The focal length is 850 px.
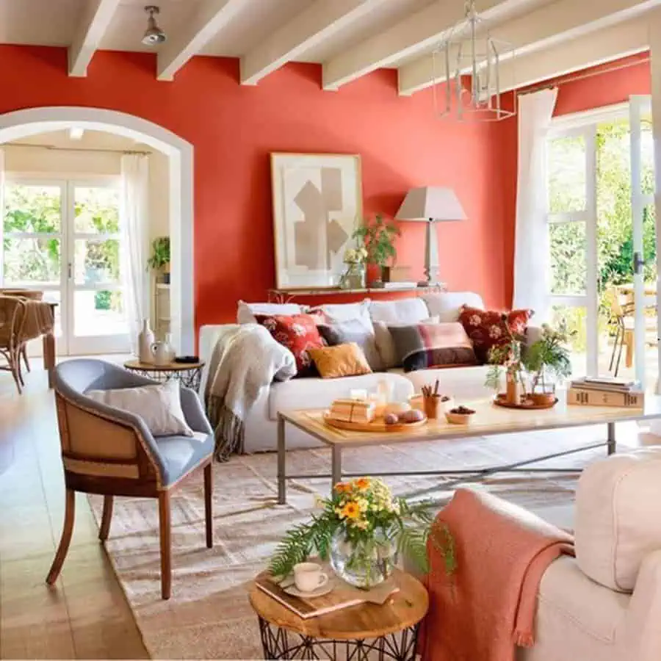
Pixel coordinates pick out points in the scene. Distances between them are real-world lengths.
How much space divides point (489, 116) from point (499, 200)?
2.50 feet

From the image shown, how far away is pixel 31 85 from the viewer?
20.7 ft

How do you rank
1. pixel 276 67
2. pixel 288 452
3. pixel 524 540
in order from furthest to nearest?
pixel 276 67
pixel 288 452
pixel 524 540

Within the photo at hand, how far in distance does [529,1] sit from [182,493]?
3600mm

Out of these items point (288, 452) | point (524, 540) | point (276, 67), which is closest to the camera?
point (524, 540)

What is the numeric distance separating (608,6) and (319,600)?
4491 mm

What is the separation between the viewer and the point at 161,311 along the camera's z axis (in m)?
10.9

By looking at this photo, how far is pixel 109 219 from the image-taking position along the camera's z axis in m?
10.9

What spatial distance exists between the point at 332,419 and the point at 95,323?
7.73 metres

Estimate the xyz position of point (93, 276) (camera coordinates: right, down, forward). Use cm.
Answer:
(-304, -69, 1087)

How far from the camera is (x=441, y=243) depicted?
765 cm

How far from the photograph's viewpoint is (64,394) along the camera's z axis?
3.03 m

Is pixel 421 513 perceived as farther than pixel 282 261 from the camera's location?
No

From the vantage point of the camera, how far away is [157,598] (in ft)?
9.67

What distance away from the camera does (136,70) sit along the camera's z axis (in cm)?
658

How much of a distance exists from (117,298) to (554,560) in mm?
9851

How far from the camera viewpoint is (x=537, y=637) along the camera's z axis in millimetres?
1715

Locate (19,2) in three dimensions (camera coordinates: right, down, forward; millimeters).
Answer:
(-1962, -2069, 5348)

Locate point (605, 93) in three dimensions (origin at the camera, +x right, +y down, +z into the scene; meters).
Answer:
(2.17, -1.87, 6.70)

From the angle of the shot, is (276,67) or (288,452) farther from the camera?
(276,67)

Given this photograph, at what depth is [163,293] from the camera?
10781 millimetres

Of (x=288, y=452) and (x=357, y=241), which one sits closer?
(x=288, y=452)

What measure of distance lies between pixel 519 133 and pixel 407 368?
2.84m
